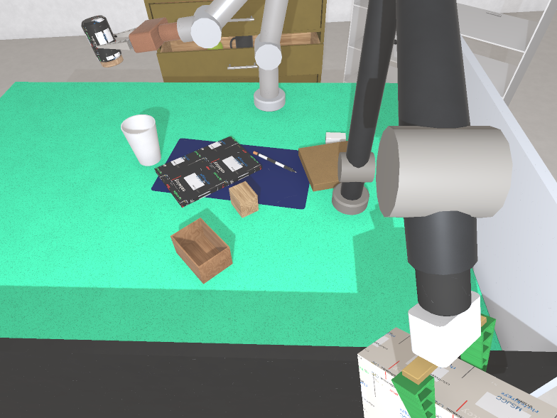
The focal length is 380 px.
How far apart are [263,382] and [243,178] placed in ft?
1.731

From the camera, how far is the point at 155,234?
871mm

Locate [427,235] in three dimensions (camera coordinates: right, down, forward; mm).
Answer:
(106, 19, 271)

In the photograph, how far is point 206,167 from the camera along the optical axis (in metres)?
1.006

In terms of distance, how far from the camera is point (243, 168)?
1000mm

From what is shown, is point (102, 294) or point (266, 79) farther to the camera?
point (266, 79)

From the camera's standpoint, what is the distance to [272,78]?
44.42 inches

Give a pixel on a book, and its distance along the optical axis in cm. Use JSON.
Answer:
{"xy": [207, 170], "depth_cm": 99.7}

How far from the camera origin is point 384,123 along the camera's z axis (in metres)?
1.141

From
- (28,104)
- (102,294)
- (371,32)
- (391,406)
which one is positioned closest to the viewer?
(391,406)

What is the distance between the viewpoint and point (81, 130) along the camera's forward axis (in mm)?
1141

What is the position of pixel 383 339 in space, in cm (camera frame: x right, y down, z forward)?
(11.2, 14.0, 40.8)

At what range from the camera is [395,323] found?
0.719 metres

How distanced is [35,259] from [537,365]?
3.091 feet

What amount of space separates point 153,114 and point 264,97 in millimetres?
353

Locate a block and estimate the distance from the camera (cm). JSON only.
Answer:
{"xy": [244, 199], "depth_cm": 86.8}

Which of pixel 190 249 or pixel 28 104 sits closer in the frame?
pixel 190 249

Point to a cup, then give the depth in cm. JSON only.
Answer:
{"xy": [143, 141], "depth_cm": 95.7}

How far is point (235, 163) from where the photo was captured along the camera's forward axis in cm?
101.6

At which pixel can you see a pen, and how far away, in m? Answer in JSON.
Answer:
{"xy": [273, 161], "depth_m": 1.022}

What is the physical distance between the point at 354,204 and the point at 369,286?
198 millimetres
